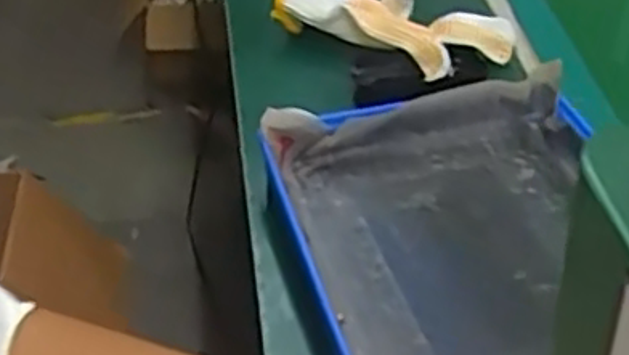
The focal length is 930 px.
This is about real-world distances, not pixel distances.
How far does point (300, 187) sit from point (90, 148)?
1.45m

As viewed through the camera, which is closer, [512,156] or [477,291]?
[477,291]

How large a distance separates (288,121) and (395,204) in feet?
0.31

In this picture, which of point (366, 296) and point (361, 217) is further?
point (361, 217)

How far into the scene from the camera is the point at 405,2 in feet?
2.79

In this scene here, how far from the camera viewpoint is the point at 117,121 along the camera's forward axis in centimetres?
197.3

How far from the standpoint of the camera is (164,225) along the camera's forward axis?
1.71 metres

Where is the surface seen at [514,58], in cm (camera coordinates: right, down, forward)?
(17.2, -10.2, 78.5)

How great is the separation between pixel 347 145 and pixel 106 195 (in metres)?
1.38

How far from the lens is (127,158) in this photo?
77.88 inches

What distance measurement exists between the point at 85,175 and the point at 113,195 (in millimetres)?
80

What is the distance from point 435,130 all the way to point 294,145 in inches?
4.26

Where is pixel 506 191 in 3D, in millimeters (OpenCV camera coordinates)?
(137, 10, 658)

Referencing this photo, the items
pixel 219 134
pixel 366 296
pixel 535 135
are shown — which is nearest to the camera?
pixel 366 296

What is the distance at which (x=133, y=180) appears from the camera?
6.426 feet

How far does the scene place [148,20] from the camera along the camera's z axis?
2004 mm

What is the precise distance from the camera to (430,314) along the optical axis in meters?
0.57

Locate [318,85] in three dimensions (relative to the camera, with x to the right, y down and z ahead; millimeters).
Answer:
(4, -75, 765)

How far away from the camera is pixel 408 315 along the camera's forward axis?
0.56 meters

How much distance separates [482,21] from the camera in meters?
0.78

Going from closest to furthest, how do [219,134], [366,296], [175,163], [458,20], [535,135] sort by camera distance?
1. [366,296]
2. [535,135]
3. [458,20]
4. [219,134]
5. [175,163]

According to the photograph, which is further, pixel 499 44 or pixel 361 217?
pixel 499 44

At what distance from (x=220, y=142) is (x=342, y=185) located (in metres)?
0.95
